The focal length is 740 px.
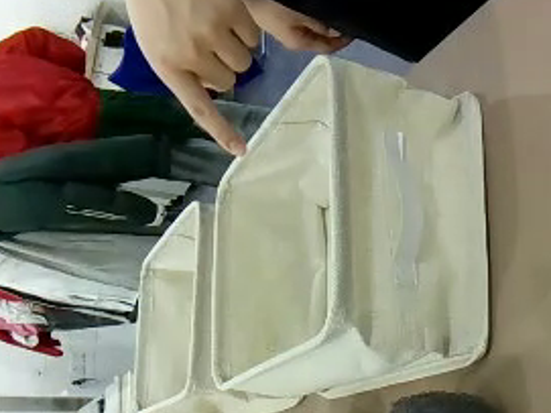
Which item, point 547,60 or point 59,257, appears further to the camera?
point 59,257

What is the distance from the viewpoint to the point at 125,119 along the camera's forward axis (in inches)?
96.38

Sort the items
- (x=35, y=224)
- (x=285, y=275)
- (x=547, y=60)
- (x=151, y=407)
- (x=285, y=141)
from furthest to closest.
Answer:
(x=35, y=224) → (x=151, y=407) → (x=285, y=275) → (x=285, y=141) → (x=547, y=60)

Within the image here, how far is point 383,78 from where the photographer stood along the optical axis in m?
0.549

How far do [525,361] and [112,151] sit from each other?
190.1 cm

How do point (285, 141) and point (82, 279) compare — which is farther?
point (82, 279)

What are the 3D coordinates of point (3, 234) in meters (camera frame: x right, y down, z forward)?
(-0.826, 0.068, 2.138)

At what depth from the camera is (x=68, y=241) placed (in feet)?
7.200

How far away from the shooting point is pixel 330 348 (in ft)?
1.636

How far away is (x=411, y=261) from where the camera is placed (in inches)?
20.07

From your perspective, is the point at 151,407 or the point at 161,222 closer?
the point at 151,407

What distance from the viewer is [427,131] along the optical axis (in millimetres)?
562

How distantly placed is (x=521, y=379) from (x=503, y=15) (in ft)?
0.943

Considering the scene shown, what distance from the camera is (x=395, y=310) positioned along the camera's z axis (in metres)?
0.491

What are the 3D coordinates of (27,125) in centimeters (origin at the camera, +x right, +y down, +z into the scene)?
(-81.8, -28.2, 234.7)

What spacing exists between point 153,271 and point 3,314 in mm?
3995

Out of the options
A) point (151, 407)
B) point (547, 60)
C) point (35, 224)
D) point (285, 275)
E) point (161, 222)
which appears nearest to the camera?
point (547, 60)

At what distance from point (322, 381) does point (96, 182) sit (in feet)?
5.744

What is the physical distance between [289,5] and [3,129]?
1.760m

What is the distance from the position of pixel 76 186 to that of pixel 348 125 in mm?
1779

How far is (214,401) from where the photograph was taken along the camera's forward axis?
812 millimetres

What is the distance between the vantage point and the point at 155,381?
961mm

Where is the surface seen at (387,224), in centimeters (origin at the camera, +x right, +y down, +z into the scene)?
(7.7, 1.2, 50.9)
